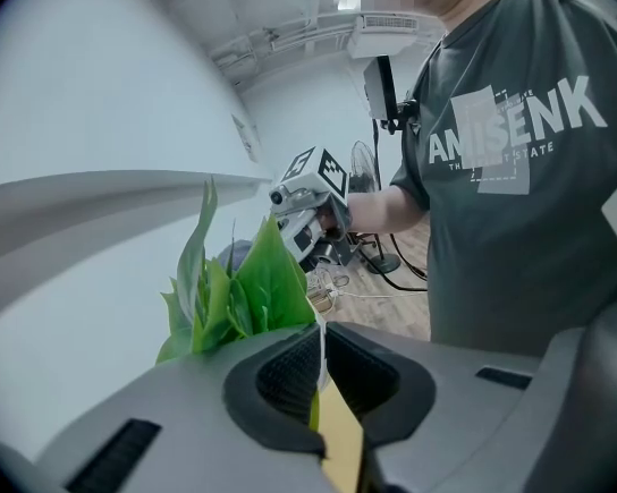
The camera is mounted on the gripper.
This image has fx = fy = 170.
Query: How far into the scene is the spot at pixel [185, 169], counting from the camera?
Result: Estimated at 60 centimeters.
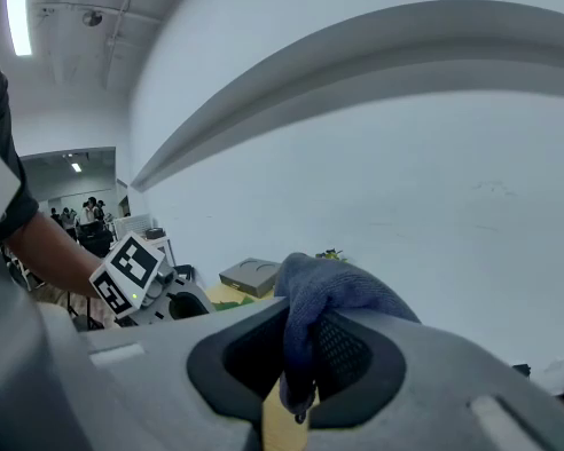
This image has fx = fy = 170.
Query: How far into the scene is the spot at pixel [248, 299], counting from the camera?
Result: Estimated at 62 centimeters.
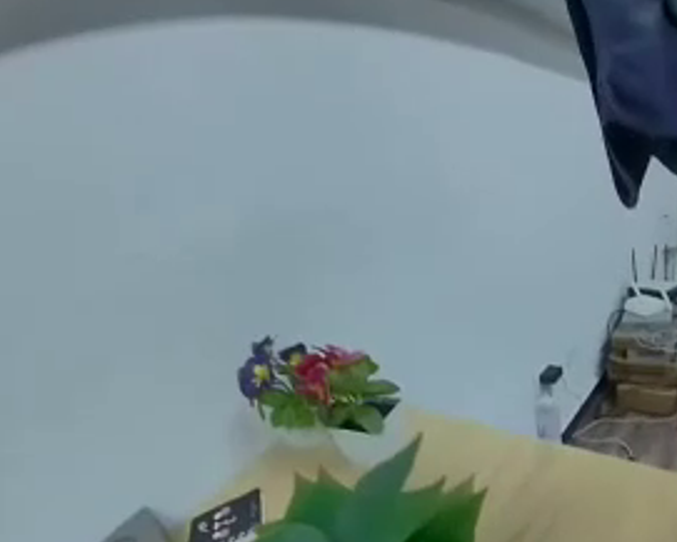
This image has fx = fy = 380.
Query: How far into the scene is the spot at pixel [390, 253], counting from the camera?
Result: Estimated at 69 centimeters.
